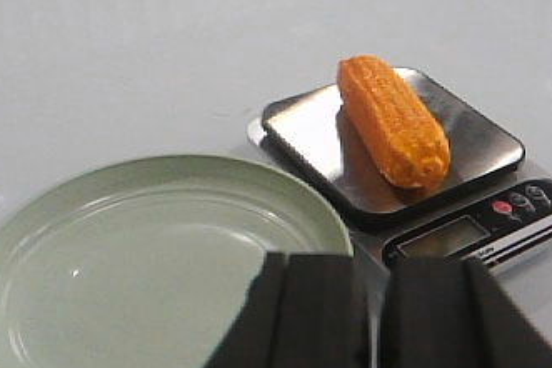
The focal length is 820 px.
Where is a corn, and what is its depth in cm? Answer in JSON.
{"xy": [404, 140], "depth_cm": 47.2}
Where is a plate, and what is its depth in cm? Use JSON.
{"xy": [107, 290], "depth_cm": 44.7}
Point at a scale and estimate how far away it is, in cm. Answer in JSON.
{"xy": [497, 207], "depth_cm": 50.5}
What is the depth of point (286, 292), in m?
0.100
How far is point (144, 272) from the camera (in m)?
0.462
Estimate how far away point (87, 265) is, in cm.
46.1
